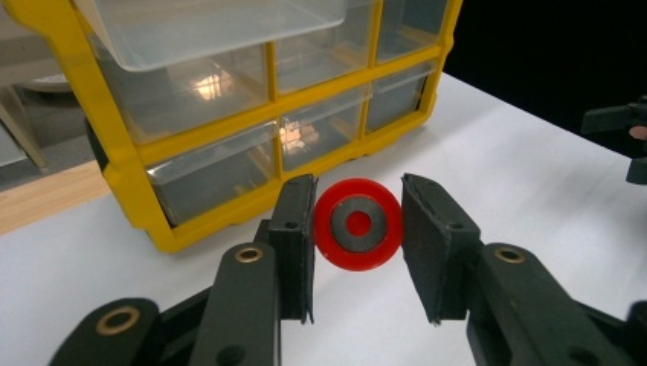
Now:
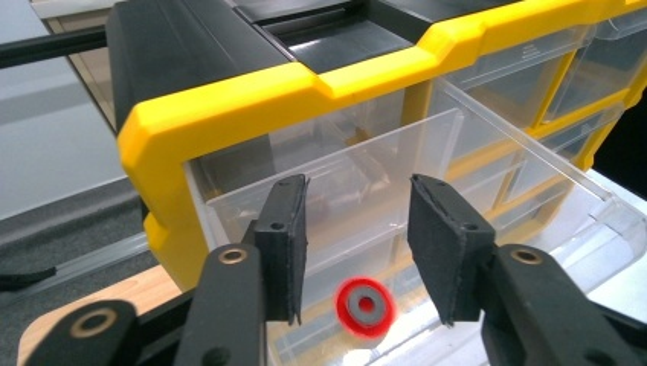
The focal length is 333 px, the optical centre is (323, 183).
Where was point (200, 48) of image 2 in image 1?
out of view
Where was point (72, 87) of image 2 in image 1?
out of view
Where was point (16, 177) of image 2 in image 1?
out of view
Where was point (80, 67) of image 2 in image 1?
out of view
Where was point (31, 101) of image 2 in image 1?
out of view
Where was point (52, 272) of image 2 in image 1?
out of view
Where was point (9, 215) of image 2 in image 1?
out of view
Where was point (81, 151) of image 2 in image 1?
out of view
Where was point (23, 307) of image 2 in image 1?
out of view
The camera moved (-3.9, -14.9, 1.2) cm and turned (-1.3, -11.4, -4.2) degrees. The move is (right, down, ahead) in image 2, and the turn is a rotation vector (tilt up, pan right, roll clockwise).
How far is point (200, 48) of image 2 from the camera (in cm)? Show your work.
In image 1: out of view, so can't triangulate
Depth ≈ 14.2 cm
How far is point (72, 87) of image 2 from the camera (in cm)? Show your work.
In image 1: out of view, so can't triangulate
Depth ≈ 109.2 cm
